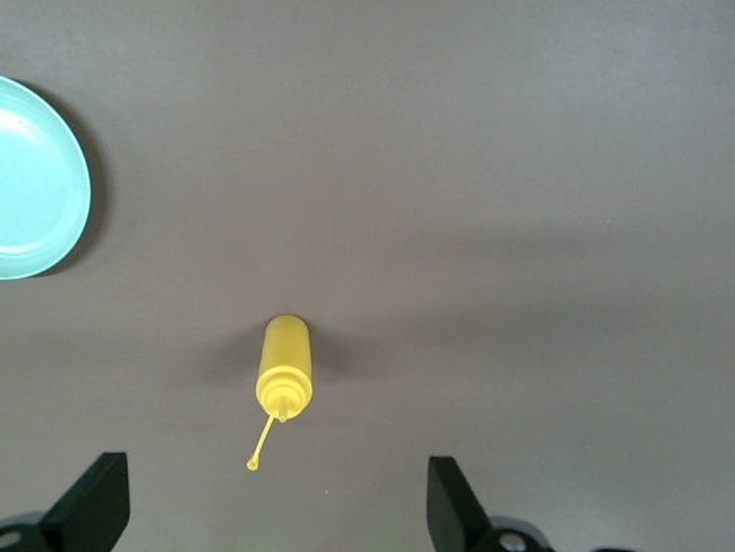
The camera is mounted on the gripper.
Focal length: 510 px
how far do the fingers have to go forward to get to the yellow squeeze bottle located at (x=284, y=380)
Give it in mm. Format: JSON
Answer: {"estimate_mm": 247}
